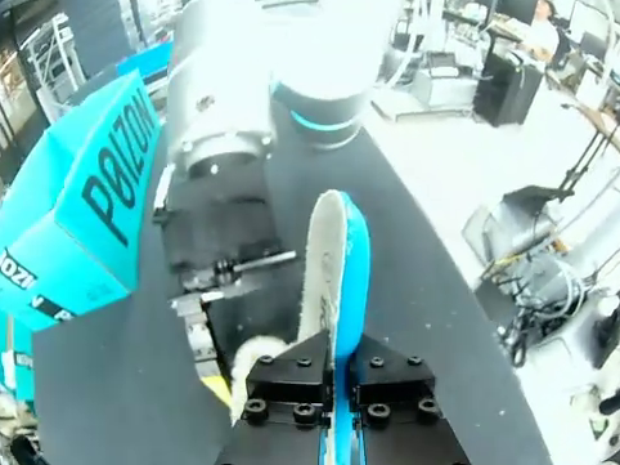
camera to the spot at [547, 394] distance pls
I need it in millimetres. 559 millimetres
camera to the spot at [133, 313] distance pls
I need it in millimetres. 270 millimetres
camera to the spot at [335, 376] distance pls
I need it in millimetres. 92 millimetres
camera to the spot at [434, 177] distance pls
I need it in millimetres. 1369 millimetres
camera to the spot at [450, 115] distance pls
I need it in millimetres. 1728 millimetres
